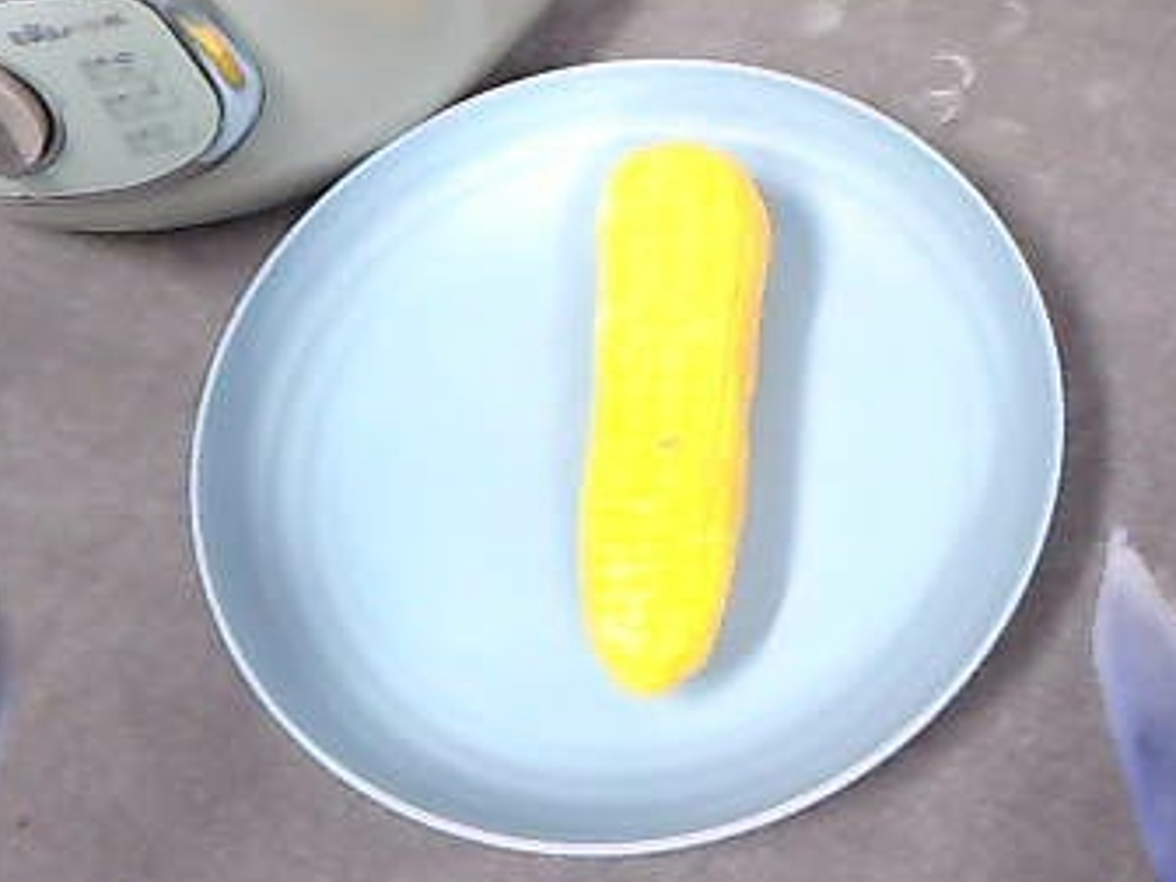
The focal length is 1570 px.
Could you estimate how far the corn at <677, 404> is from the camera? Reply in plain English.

The depth is 344 mm.

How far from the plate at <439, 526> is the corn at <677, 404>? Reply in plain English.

My estimate is 69 mm.

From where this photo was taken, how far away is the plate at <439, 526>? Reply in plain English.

I'd estimate 373 mm.

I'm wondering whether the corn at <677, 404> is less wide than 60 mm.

yes

